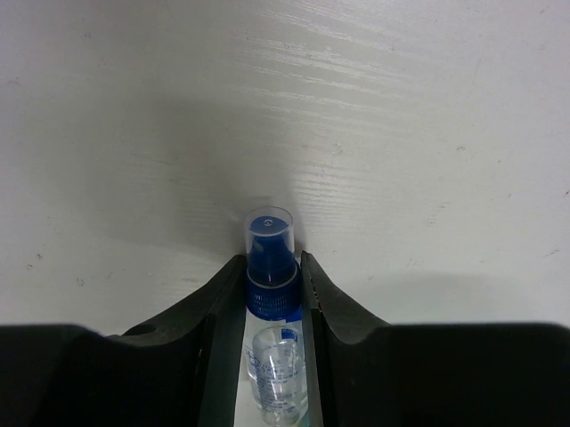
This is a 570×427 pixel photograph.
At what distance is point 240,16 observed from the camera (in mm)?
96

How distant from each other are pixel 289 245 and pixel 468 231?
0.302ft

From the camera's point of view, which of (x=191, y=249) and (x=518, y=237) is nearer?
(x=191, y=249)

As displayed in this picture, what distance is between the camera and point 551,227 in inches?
6.74

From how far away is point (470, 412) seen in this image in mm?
29

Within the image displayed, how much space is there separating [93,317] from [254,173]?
0.338 feet

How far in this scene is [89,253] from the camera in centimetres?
13.7

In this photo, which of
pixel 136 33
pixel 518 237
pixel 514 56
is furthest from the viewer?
pixel 518 237

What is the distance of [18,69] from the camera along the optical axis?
9.5 cm

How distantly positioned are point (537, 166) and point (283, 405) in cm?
15.2

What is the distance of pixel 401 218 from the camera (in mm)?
151

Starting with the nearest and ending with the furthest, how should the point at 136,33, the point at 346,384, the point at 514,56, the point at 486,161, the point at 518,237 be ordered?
the point at 346,384
the point at 136,33
the point at 514,56
the point at 486,161
the point at 518,237

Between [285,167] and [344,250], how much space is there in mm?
52

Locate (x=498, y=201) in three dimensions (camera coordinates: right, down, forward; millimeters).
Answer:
(93, -6, 154)

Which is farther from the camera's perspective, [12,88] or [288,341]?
[288,341]

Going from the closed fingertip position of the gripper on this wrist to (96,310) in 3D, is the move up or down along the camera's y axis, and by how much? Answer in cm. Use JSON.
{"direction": "down", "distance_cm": 2.3}

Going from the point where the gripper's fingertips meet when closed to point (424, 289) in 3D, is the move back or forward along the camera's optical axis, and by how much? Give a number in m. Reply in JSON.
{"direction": "forward", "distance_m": 0.037}

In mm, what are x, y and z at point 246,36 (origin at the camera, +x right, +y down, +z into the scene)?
(-11, -51, 99)

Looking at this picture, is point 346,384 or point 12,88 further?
point 12,88

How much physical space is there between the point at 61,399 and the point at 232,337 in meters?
0.072

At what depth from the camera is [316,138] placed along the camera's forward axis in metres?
0.122

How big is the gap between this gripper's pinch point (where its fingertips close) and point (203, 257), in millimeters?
30

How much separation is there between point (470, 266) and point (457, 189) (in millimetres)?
56

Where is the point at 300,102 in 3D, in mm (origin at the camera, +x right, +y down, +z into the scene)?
(4, -36, 113)

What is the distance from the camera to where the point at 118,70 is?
0.099 metres

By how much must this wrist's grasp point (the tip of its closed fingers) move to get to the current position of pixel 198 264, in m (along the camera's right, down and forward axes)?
(-0.032, 0.001, 0.000)

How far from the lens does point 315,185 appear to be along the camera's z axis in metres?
0.134
